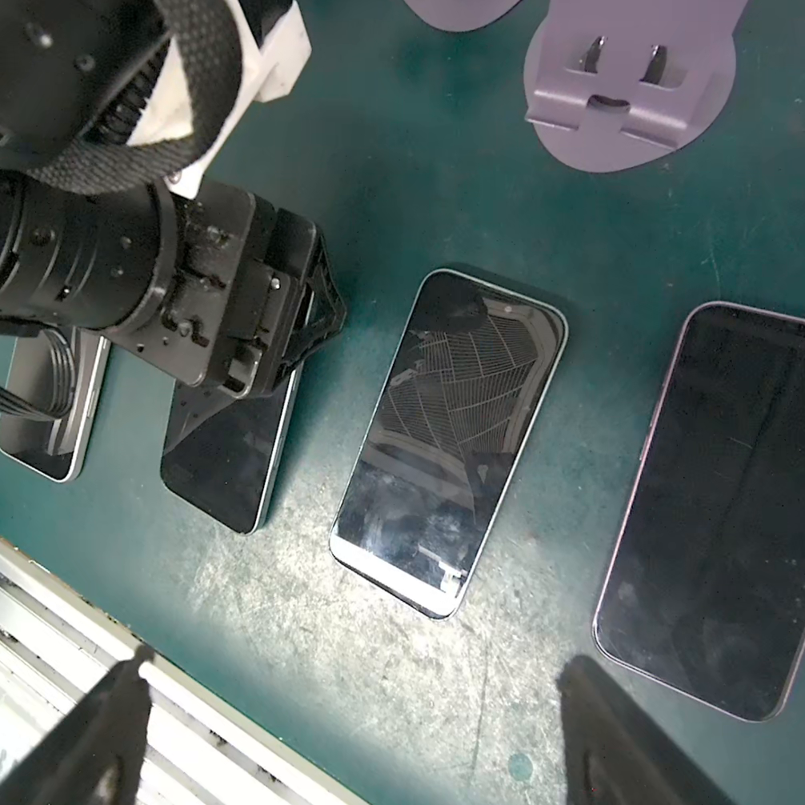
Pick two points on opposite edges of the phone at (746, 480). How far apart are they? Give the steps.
Actual size ~ 14.7 cm
Opposite edges: (676, 689), (801, 319)
Size in the image = sqrt((801 - 676)**2 + (689 - 319)**2) = 391 px
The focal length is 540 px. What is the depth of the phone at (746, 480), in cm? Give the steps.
Depth = focal length * actual size / size in the image = 540 * 14.7 / 391 = 20.3 cm
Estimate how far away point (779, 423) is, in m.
0.211
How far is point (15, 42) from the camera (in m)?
0.091
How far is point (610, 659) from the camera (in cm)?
23.4
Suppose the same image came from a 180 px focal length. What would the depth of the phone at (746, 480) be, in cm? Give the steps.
Depth = focal length * actual size / size in the image = 180 * 14.7 / 391 = 6.8 cm
